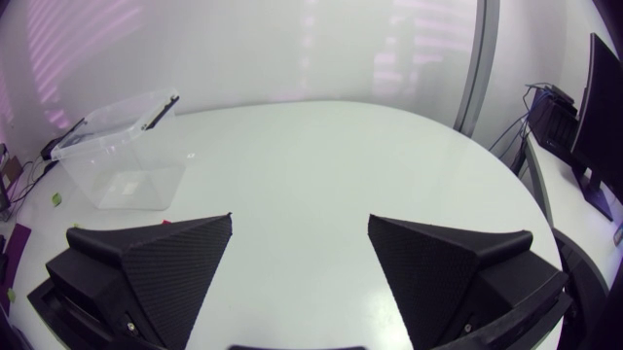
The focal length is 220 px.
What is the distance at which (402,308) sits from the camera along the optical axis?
66 mm

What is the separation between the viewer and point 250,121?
609 mm

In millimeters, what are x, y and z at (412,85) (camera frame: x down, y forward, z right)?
(-289, 704, 401)

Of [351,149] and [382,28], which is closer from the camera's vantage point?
[351,149]

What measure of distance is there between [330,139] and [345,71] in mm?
295

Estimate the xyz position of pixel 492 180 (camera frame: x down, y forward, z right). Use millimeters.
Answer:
(39, 377, 444)

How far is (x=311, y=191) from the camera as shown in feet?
1.269

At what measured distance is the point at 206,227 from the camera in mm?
78

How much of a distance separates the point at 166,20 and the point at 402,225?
0.789 meters

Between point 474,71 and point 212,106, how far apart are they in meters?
0.839

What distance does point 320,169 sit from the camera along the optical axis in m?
0.432

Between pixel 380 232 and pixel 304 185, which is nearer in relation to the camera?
pixel 380 232

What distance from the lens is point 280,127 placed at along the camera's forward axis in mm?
570

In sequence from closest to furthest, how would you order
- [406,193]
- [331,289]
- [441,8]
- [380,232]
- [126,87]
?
[380,232] < [331,289] < [406,193] < [441,8] < [126,87]

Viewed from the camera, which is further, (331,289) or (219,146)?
(219,146)

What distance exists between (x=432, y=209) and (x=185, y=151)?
0.560 m

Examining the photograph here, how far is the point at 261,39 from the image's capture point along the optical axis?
1.922 ft

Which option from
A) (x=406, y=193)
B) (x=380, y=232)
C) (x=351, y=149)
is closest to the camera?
(x=380, y=232)

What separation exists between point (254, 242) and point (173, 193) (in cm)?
20.5

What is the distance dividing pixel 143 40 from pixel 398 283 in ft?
2.814

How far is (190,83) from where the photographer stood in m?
0.640

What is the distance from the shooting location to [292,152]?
482mm

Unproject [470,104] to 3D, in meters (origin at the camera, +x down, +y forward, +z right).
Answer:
(-0.175, 0.498, 0.495)
